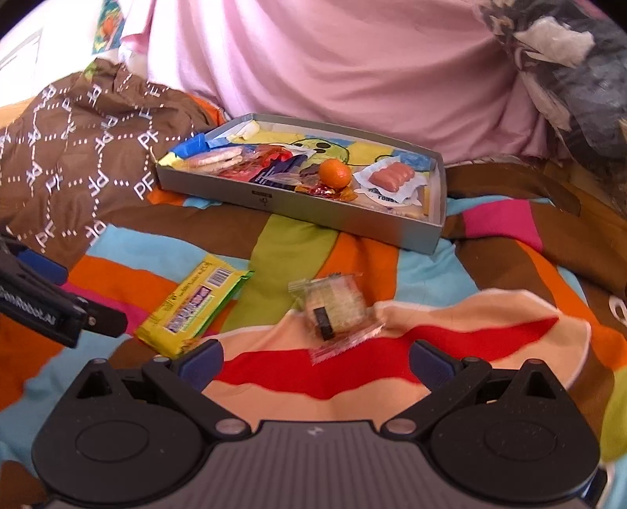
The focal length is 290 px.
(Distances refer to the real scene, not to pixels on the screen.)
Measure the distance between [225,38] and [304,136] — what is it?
284 mm

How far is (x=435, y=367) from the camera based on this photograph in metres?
0.099

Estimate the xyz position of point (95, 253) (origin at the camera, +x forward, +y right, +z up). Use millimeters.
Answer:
(256, -247, 21)

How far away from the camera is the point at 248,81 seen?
461 mm

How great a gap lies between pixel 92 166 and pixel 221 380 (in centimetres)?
32.7

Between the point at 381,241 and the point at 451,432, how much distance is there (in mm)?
242

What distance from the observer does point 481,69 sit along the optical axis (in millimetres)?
389

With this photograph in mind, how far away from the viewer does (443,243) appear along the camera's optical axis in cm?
29.9

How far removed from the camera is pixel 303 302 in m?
0.242

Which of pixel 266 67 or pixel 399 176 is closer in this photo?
pixel 399 176

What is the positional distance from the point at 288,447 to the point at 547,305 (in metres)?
0.224

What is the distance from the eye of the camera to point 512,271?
0.216 metres

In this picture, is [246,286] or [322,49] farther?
[322,49]

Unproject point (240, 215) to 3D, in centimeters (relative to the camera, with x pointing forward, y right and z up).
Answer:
(30.4, -8.3, 6.2)

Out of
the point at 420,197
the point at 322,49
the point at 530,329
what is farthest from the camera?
the point at 322,49

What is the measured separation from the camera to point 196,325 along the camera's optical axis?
0.213 metres

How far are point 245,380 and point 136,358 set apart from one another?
8.5 centimetres

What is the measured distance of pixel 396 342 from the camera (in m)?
0.213

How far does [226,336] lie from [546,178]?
464 mm

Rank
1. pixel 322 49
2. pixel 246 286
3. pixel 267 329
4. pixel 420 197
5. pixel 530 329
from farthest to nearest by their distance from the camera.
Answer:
pixel 322 49
pixel 420 197
pixel 246 286
pixel 267 329
pixel 530 329

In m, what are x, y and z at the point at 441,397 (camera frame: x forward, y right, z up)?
(0.065, 0.032, -0.033)

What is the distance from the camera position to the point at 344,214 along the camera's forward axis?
0.272m

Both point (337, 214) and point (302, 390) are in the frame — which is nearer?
point (302, 390)
